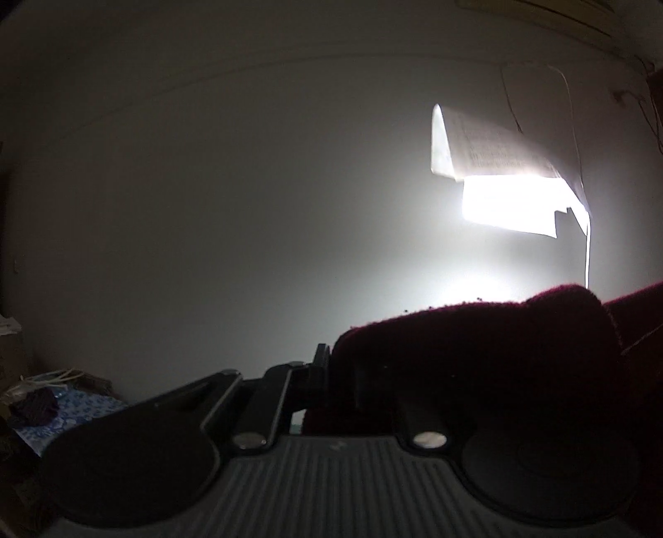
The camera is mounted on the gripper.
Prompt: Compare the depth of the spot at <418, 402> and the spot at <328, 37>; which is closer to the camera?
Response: spot at <418, 402>

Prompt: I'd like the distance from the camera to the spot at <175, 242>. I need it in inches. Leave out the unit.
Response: 33

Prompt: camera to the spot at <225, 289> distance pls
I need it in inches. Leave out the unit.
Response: 33

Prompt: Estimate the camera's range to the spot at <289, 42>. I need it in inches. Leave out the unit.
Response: 29

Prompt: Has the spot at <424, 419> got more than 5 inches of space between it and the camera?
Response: no

